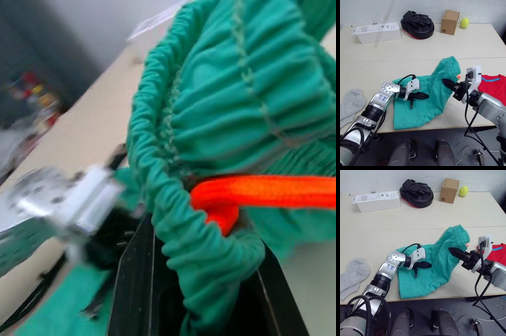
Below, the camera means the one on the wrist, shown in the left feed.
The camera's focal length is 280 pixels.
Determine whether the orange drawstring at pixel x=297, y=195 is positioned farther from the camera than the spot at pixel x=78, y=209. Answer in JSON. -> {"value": false}
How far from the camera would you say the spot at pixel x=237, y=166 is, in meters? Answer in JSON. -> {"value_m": 0.062}
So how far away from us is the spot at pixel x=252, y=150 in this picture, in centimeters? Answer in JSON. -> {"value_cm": 6.1}
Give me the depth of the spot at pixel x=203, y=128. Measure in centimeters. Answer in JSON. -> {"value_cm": 6.2}
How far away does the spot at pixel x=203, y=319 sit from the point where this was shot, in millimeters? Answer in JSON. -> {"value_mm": 60}
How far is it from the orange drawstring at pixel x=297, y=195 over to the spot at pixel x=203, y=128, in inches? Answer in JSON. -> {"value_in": 1.0}
